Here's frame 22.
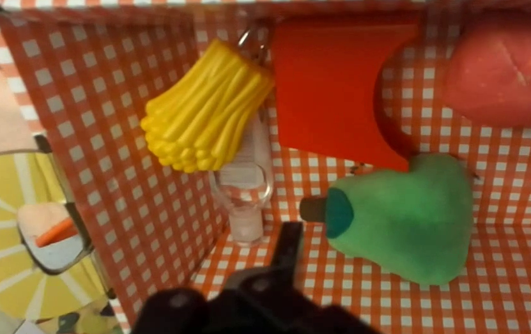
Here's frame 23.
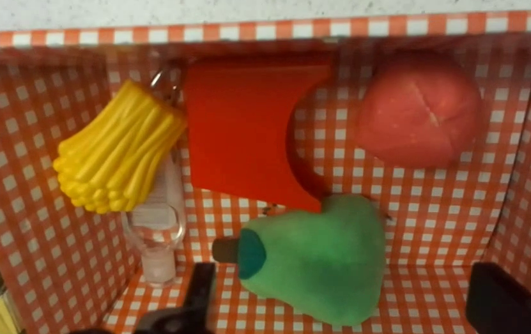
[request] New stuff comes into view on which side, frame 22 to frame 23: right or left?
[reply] Right.
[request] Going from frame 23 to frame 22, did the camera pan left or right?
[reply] Left.
